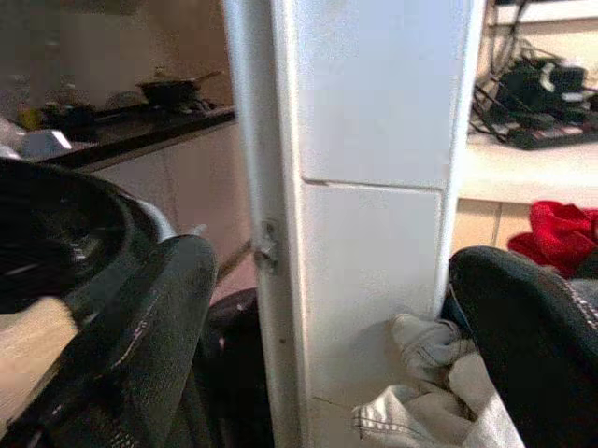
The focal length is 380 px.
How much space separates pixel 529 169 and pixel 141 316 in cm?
58.7

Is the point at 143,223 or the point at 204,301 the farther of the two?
the point at 143,223

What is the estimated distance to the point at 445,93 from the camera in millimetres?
272

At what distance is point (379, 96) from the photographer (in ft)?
0.94

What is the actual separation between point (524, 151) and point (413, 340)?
0.43 meters

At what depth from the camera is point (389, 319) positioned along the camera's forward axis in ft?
1.22

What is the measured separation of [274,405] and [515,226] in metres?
0.41

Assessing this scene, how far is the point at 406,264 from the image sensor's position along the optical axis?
34.1 centimetres

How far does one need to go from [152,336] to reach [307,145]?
0.890 feet

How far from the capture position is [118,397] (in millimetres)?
58

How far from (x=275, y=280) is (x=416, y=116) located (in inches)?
8.21

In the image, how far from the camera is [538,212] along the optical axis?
349mm

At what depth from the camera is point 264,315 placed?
0.42 metres

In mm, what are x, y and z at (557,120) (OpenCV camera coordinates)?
(460, -189, 681)

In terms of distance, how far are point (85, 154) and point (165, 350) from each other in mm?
937

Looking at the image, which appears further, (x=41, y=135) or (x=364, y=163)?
(x=41, y=135)

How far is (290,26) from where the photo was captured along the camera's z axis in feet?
0.93

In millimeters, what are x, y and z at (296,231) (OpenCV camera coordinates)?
(-5, 5, 357)

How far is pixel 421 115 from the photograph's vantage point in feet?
0.93

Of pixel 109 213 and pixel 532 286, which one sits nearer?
pixel 532 286

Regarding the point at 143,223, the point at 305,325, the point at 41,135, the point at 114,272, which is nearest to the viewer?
the point at 114,272

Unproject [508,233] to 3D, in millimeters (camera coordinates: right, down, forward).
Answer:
(294, 12, 540)

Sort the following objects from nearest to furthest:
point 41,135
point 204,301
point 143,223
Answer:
point 204,301, point 143,223, point 41,135
